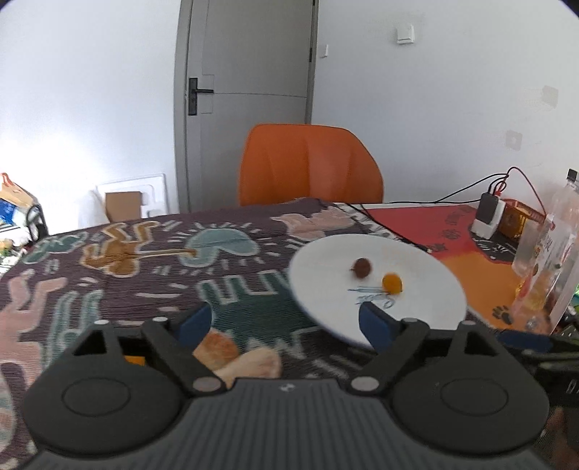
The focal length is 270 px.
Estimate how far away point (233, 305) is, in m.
0.28
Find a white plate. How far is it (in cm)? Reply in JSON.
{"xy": [322, 280], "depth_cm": 30.6}
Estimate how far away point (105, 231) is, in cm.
39.8
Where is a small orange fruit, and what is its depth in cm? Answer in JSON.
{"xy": [391, 281], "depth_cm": 30.0}
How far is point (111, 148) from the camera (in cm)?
127.8
